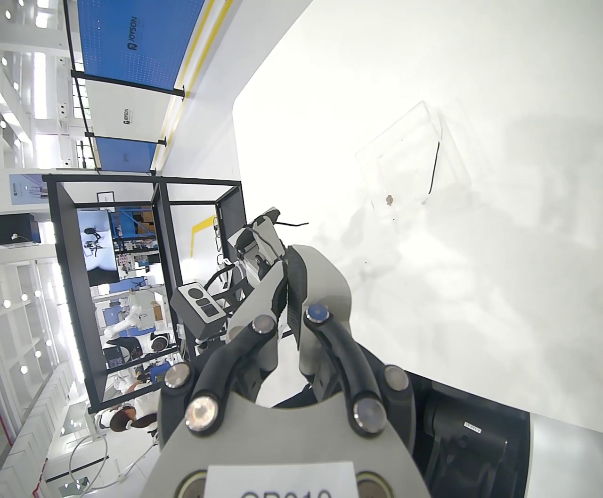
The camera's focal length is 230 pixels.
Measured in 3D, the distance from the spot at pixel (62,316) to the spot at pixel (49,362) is 74.1cm.
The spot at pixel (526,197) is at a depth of 19.3cm.
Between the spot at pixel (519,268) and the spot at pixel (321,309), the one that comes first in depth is the spot at pixel (321,309).
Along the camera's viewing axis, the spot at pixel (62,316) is 348.6cm out.
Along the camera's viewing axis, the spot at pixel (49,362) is 330.6cm out.
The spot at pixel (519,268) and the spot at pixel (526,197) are 6.7cm apart.
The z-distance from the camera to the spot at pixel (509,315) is 21.5cm.
